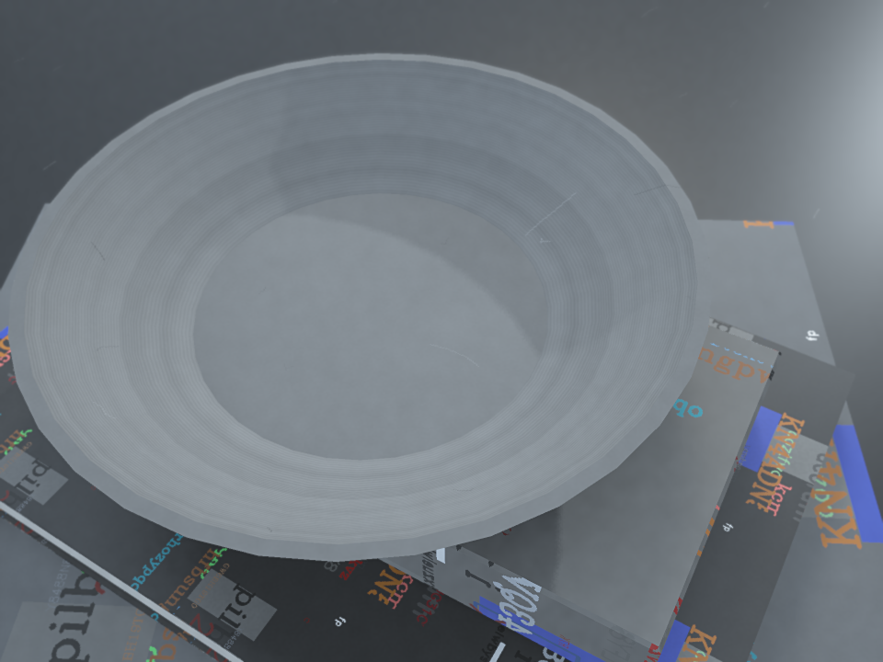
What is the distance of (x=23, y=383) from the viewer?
165 millimetres

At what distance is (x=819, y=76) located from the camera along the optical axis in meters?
0.388

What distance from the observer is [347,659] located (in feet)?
0.594

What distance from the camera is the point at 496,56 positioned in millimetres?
402

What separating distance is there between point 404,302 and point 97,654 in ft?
0.348

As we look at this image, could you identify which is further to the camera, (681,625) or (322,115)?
(322,115)

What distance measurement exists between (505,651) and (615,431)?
5.6 cm

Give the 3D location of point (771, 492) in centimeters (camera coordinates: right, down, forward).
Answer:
(7.6, 3.7, 20.5)

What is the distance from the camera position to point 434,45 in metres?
0.409

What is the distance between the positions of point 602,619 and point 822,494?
3.66 inches

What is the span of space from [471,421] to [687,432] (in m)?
0.046

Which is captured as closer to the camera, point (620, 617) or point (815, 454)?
point (620, 617)

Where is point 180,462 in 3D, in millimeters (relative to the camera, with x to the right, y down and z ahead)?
(-49, 25, 165)

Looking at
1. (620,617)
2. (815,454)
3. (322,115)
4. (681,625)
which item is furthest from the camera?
(322,115)

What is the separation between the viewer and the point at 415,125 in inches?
9.16

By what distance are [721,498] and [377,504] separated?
6.9 centimetres

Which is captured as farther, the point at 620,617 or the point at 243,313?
the point at 243,313

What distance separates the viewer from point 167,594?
0.191m

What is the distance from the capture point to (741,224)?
0.945ft

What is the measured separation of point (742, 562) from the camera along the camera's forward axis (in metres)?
0.194

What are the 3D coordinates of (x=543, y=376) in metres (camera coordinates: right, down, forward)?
(0.022, 0.010, 0.189)

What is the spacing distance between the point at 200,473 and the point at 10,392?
9.2 centimetres

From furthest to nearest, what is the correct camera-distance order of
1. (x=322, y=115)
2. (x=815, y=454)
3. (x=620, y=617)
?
(x=322, y=115) → (x=815, y=454) → (x=620, y=617)
